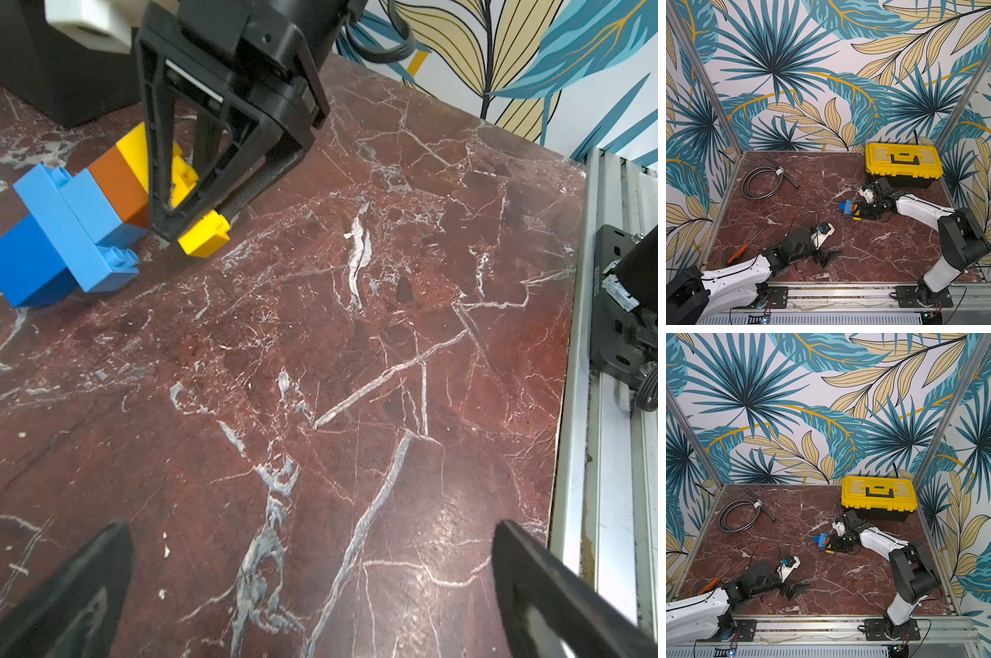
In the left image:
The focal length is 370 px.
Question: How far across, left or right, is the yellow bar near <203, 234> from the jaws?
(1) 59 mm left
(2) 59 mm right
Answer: 1

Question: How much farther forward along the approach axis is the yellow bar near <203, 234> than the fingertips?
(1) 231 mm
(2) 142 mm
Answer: 2

